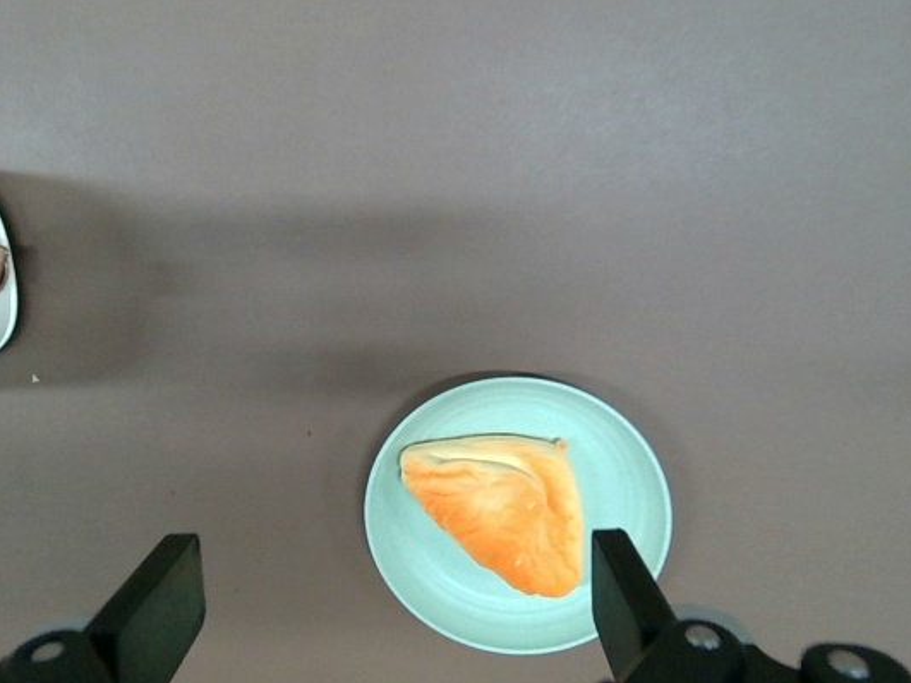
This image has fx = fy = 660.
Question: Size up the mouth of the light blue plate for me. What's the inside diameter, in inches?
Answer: 7.5 in

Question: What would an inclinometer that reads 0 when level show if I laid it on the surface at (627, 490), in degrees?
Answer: 9°

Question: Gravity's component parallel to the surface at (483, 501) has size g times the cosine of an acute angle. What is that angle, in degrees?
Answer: 70°

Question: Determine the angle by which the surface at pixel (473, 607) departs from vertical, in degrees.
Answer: 75°

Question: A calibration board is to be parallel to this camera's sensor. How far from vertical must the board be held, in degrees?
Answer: 75°

